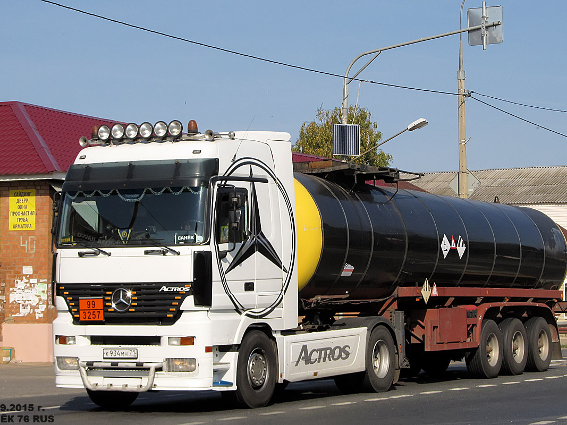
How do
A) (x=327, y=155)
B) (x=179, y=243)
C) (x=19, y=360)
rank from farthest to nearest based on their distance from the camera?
(x=327, y=155) → (x=19, y=360) → (x=179, y=243)

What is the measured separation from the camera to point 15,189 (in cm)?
2092

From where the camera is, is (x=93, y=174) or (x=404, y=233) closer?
(x=93, y=174)

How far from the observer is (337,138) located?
20.7 meters

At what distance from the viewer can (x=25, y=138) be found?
72.5 ft

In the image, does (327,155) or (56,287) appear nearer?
(56,287)

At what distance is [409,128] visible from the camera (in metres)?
21.5

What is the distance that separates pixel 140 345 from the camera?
10766 mm

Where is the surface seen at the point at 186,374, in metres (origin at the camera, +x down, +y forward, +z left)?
(1.97, 10.57, 1.18)

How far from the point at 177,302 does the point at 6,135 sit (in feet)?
44.9

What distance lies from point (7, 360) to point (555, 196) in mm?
43820

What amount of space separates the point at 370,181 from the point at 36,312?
9.23 metres

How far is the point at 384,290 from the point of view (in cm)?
1495

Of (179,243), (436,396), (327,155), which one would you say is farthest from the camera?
(327,155)

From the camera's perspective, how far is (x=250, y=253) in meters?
11.6

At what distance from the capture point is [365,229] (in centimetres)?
1407

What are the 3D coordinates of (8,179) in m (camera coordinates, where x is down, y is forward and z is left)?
(-0.77, 20.61, 6.50)

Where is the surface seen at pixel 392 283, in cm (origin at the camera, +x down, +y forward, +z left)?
(122, 1497, -188)

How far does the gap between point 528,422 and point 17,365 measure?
1333 centimetres

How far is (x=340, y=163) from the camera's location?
570 inches

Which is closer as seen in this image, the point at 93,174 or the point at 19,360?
the point at 93,174

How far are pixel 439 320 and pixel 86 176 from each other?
23.8ft

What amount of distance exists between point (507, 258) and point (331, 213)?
6.15 meters
